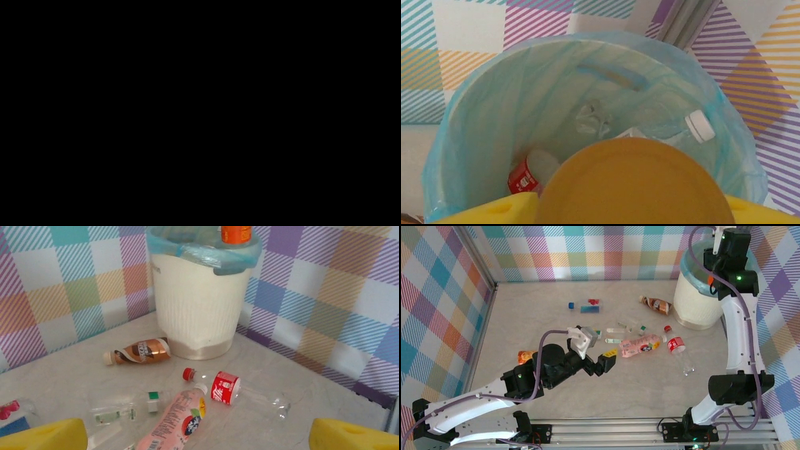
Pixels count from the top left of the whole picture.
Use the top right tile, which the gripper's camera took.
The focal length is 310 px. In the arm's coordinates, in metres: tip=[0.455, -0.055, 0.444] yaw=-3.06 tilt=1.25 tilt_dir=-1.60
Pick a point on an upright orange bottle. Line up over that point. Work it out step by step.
Upright orange bottle: at (634, 217)
Spot straight below the gripper: (615, 207)
Gap right in the image ≈ -0.004 m
Gap up in the image ≈ -0.013 m
Image right, in the arm's axes = (cos(yaw), sin(yaw)) = (cos(-3.06), sin(-3.06)) = (-0.997, -0.082)
Image up, in the arm's axes = (-sin(yaw), cos(yaw)) = (0.082, -0.997)
Move = gap right · image right + gap up · image up = -0.004 · (-0.997, -0.082) + (-0.013) · (0.082, -0.997) = (0.003, 0.013) m
Target = tip + move = (0.455, -0.055) + (0.003, 0.013) = (0.458, -0.042) m
Distance to move = √(0.003² + 0.013²) = 0.013 m
Lined up before moving (within 0.02 m)? 0.013 < 0.02, so yes
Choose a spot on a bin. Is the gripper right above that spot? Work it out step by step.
Bin: at (479, 128)
Spot straight below the gripper: (615, 207)
Gap right in the image ≈ -0.069 m
Gap up in the image ≈ 0.121 m
Image right, in the arm's axes = (cos(yaw), sin(yaw)) = (cos(-3.06), sin(-3.06)) = (-0.997, -0.082)
Image up, in the arm's axes = (-sin(yaw), cos(yaw)) = (0.082, -0.997)
Move = gap right · image right + gap up · image up = -0.069 · (-0.997, -0.082) + 0.121 · (0.082, -0.997) = (0.079, -0.115) m
Target = tip + move = (0.455, -0.055) + (0.079, -0.115) = (0.534, -0.170) m
Distance to move = √(0.079² + (-0.115)²) = 0.140 m
Lined up (within 0.02 m)? 0.140 ≥ 0.02, so no
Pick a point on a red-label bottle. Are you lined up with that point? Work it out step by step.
Red-label bottle: at (525, 175)
Spot straight below the gripper: (615, 207)
Gap right in the image ≈ -0.024 m
Gap up in the image ≈ 0.116 m
Image right, in the arm's axes = (cos(yaw), sin(yaw)) = (cos(-3.06), sin(-3.06)) = (-0.997, -0.082)
Image up, in the arm's axes = (-sin(yaw), cos(yaw)) = (0.082, -0.997)
Move = gap right · image right + gap up · image up = -0.024 · (-0.997, -0.082) + 0.116 · (0.082, -0.997) = (0.033, -0.114) m
Target = tip + move = (0.455, -0.055) + (0.033, -0.114) = (0.488, -0.169) m
Distance to move = √(0.033² + (-0.114)²) = 0.119 m
Lined up (within 0.02 m)? 0.119 ≥ 0.02, so no
